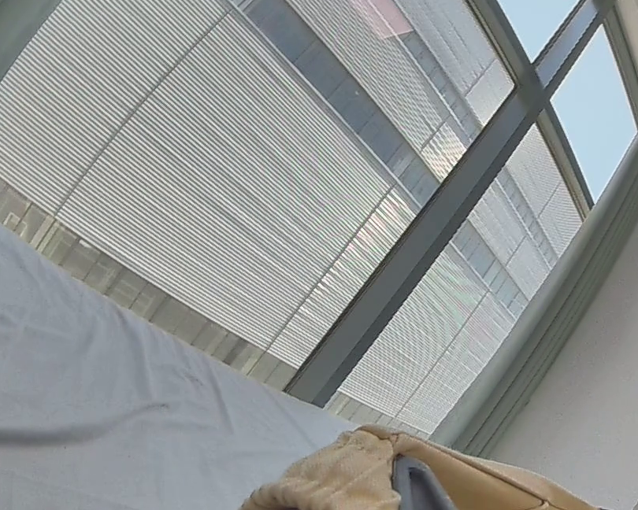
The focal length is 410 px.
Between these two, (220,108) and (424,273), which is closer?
(220,108)

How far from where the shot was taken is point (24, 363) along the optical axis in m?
0.55

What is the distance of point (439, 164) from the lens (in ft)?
5.24

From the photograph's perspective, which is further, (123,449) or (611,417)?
(611,417)

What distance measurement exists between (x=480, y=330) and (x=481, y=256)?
0.38m

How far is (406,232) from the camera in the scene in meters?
1.61

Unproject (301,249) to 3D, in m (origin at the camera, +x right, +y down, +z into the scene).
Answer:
(-0.063, -0.018, 1.423)

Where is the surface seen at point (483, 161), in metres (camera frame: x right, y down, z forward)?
(0.662, -0.383, 1.549)

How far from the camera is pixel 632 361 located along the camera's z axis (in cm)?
168.0

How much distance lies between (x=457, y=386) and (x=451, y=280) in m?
0.58

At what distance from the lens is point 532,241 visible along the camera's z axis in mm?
1852

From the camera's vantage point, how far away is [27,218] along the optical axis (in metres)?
0.99

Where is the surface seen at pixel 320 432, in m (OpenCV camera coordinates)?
(-0.005, 0.547, 1.205)

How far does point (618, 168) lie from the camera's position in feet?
6.29

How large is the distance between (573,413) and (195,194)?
6.579 ft

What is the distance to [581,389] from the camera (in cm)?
179.1

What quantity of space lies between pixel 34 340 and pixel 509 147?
1.67 m

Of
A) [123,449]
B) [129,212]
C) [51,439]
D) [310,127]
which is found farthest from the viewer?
[310,127]

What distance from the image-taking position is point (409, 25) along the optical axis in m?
1.37

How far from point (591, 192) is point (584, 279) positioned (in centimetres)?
55.0

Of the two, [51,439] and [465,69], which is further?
[465,69]

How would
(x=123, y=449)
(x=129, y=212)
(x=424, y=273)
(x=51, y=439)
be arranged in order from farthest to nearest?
(x=424, y=273) → (x=129, y=212) → (x=123, y=449) → (x=51, y=439)

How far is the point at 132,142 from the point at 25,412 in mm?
826
